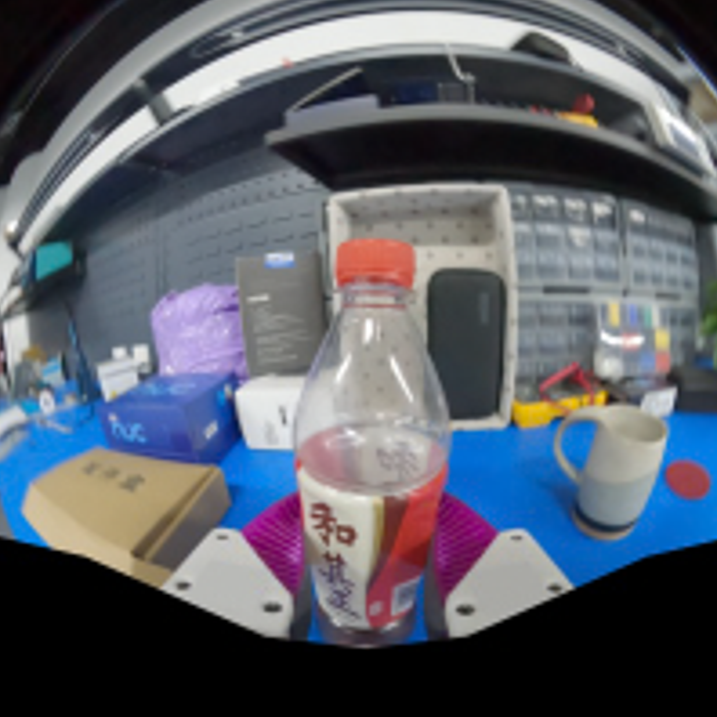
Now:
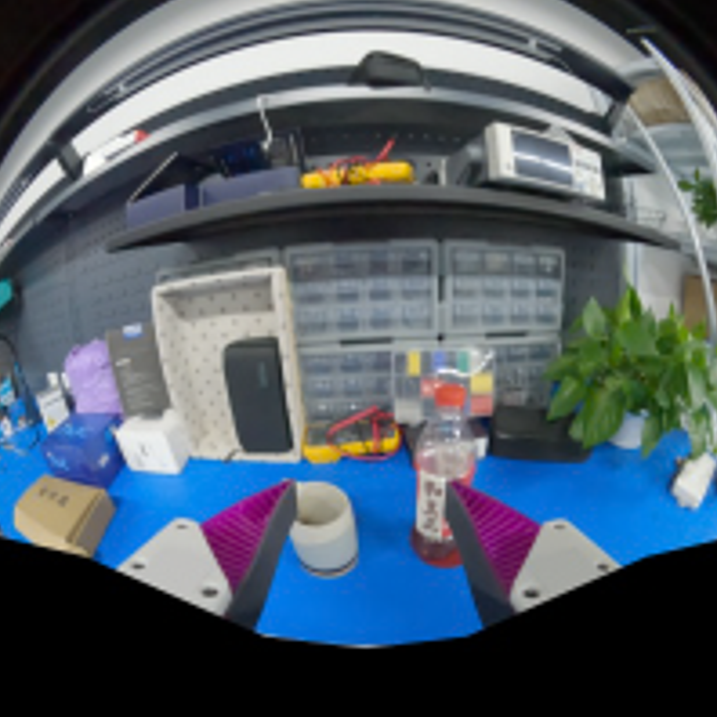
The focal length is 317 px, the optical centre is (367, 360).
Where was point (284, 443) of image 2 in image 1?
[490, 403]
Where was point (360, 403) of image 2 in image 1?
[558, 361]
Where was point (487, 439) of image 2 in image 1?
[675, 392]
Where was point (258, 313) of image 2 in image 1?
[461, 246]
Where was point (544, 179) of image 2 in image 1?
[690, 153]
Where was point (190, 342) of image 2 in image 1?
hidden
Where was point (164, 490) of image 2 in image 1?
hidden
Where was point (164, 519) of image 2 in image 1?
hidden
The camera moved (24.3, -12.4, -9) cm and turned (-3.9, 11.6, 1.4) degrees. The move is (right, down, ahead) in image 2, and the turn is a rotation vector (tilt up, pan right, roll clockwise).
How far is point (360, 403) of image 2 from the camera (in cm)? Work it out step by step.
Same point in image 1: (558, 361)
Lens distortion: too large to triangulate
Depth by eye ≈ 63.4 cm
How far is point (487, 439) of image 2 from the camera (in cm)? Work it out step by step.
Same point in image 1: (675, 392)
Lens distortion: too large to triangulate
Depth by eye ≈ 52.8 cm
